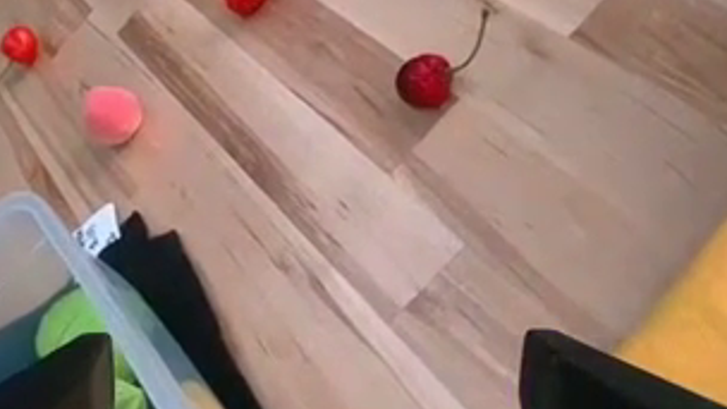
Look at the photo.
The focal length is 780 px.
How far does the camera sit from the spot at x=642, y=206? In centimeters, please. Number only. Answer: 28.4
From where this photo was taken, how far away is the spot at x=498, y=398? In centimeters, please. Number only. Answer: 27.8
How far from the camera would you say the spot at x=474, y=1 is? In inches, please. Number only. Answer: 13.9
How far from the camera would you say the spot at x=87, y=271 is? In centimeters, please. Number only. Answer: 27.8
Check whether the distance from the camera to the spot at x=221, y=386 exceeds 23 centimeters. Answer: yes
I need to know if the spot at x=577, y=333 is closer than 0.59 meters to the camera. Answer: yes
